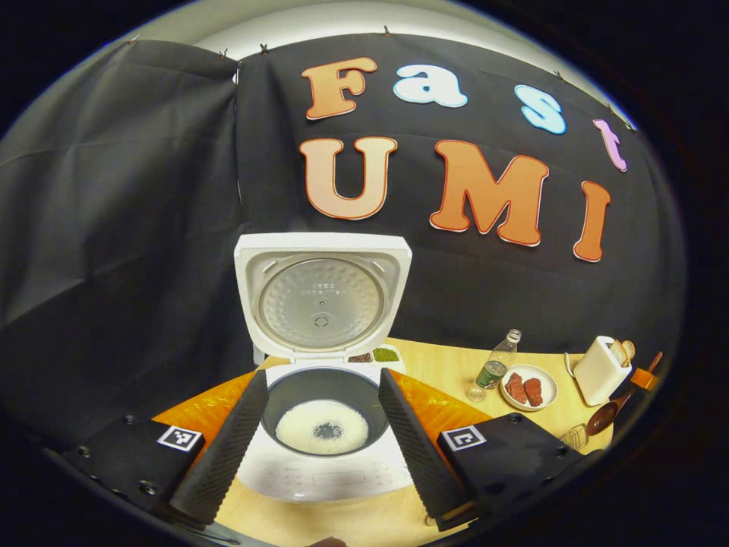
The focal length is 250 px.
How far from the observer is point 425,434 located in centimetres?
7.7

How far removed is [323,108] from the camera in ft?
2.130

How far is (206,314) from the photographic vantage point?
0.747 m

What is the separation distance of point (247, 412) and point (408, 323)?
76.8cm

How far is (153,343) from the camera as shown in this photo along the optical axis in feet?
1.652

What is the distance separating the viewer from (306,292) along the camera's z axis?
334mm

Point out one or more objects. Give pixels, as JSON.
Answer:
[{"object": "rice cooker", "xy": [322, 456]}, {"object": "plate", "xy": [528, 387]}]

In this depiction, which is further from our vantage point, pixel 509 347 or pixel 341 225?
pixel 341 225

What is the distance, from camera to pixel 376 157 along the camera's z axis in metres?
0.667

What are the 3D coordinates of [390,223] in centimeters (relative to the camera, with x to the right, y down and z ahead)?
(8.4, -17.2, 73.2)

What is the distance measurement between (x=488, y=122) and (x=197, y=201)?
3.249ft

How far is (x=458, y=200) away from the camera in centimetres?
64.0

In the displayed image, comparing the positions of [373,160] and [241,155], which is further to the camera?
[241,155]

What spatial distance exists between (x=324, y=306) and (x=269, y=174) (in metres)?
0.723

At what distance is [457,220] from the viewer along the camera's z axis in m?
0.661

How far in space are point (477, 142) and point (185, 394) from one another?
4.583 feet

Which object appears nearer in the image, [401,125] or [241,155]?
[401,125]

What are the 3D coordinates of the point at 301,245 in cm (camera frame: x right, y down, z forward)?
(-7.4, -3.8, 28.1)
